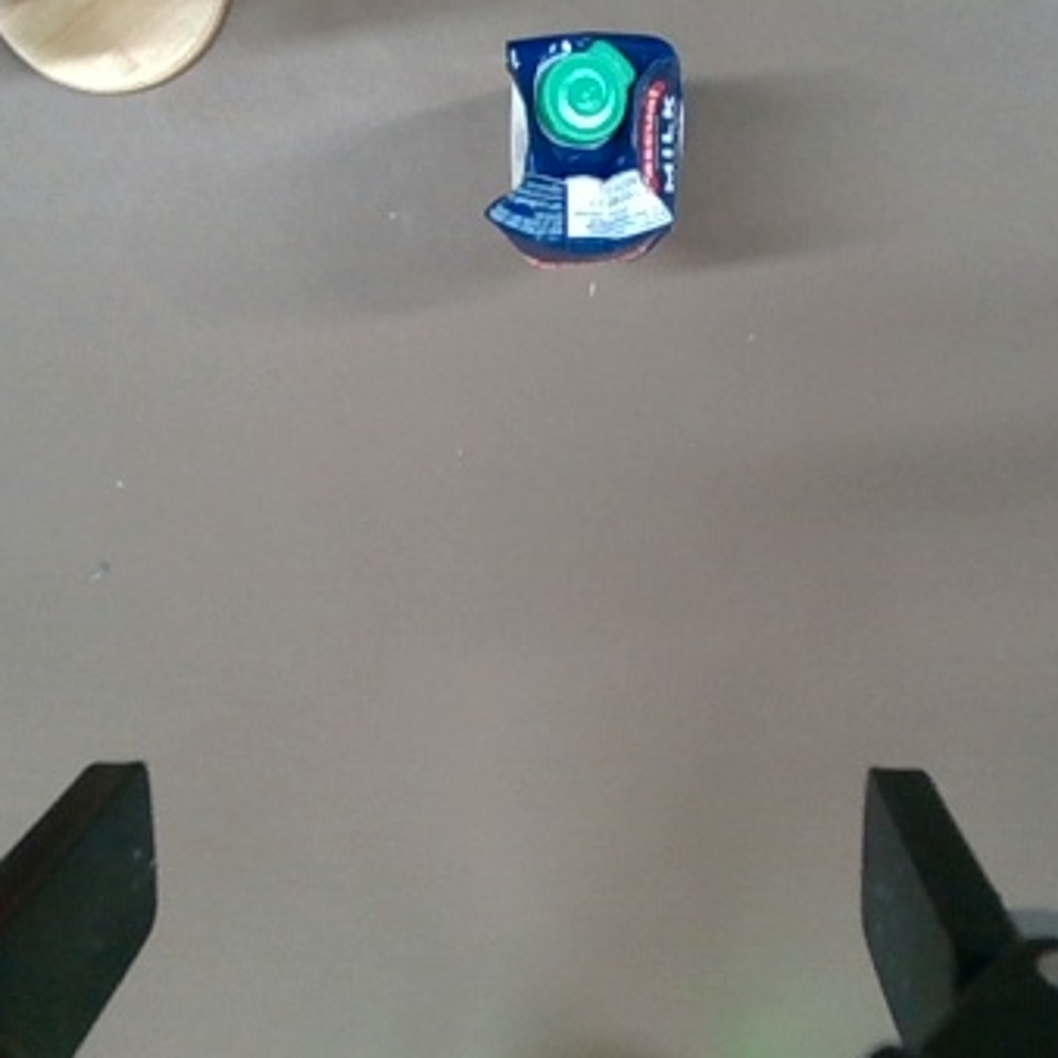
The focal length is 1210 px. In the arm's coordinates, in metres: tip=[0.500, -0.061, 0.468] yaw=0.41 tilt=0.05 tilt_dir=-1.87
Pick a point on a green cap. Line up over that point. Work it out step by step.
Green cap: pixel (578, 88)
Going straight down, the gripper lands at: (595, 388)
Error right in the image ≈ 0.001 m
Error up in the image ≈ 0.130 m
Image right, in the arm's axes = (cos(yaw), sin(yaw)) = (cos(0.41), sin(0.41)) = (0.917, 0.399)
Image up, in the arm's axes = (-sin(yaw), cos(yaw)) = (-0.399, 0.917)
Move = error right × image right + error up × image up = 0.001 × (0.917, 0.399) + 0.130 × (-0.399, 0.917) = (-0.051, 0.120) m
Goal = tip + move = (0.500, -0.061) + (-0.051, 0.120) = (0.449, 0.059) m
Length of the move = √((-0.051)² + 0.120²) = 0.130 m
Already lined up (within 0.02 m)? 0.130 ≥ 0.02, so no
